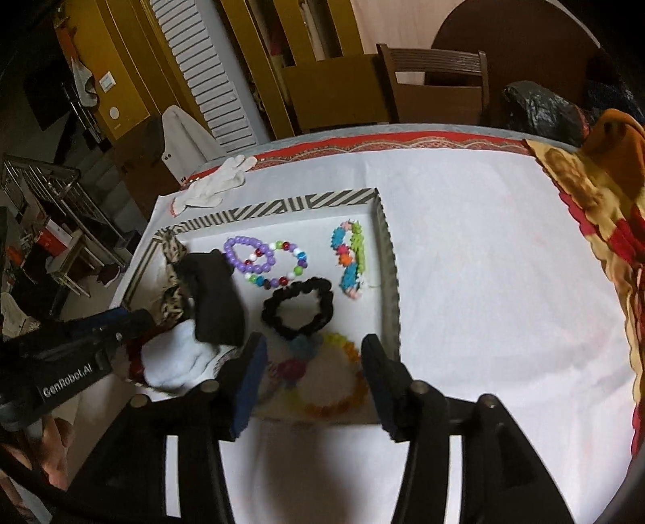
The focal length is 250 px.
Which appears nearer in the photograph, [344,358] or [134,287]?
[344,358]

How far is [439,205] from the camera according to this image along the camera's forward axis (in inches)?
10.37

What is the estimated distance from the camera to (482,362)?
0.517 ft

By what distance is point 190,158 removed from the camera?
0.80 meters

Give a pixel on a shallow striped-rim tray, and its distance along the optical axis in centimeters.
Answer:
[282, 203], 27.9 centimeters

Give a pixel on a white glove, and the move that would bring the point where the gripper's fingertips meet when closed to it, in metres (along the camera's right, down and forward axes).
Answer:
(213,185), offset (-0.184, -0.206, 0.287)

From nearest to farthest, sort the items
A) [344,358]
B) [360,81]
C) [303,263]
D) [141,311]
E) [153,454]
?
[153,454], [141,311], [344,358], [303,263], [360,81]

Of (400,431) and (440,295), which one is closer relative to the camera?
(400,431)

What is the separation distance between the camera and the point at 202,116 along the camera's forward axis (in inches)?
32.62

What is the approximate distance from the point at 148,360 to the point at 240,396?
0.598 feet

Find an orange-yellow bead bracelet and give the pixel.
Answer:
(330, 387)

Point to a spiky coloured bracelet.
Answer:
[350,258]

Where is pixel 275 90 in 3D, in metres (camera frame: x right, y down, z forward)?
(-0.138, -0.712, 0.748)

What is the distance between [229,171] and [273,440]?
0.45 metres

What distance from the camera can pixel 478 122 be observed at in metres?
0.59

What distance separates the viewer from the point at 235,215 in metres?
0.30

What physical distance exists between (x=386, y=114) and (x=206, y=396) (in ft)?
3.06

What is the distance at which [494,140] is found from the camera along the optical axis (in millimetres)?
326

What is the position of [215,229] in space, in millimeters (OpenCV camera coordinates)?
(-134, -65, 320)

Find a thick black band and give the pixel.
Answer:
[213, 298]

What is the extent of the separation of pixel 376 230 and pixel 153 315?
27.8 cm

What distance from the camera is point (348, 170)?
0.34m

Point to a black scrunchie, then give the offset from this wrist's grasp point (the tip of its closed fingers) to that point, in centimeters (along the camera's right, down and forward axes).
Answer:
(298, 308), offset (-1.3, -0.6, 10.0)
